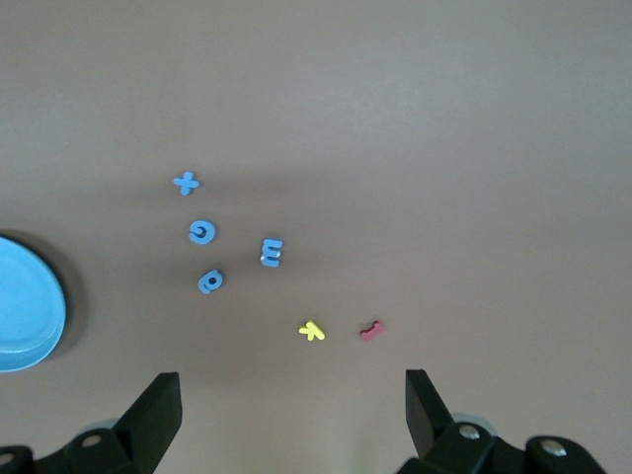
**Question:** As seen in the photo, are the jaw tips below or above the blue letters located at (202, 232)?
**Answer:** below

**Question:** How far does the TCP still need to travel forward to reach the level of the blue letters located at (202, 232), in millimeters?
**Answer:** 344mm

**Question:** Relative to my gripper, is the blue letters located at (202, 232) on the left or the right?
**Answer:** left

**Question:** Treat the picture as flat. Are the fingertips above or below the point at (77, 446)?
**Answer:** above

